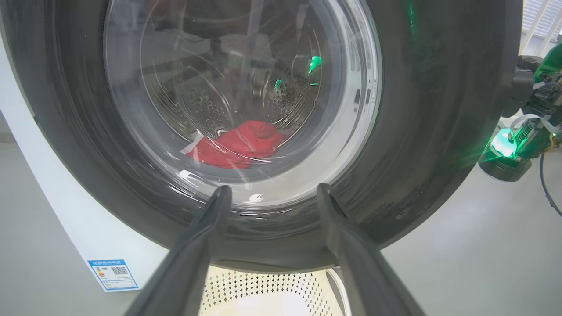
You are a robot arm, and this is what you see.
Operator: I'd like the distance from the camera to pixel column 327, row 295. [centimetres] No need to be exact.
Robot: 40 cm
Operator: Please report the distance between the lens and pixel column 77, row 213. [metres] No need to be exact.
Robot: 0.32 m
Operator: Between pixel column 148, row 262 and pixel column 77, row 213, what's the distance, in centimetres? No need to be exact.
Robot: 15 cm
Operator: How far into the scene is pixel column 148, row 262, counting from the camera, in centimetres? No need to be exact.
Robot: 40 cm
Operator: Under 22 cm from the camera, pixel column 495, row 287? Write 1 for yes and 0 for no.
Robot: 0
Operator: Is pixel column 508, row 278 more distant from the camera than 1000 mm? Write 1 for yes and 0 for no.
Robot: 0
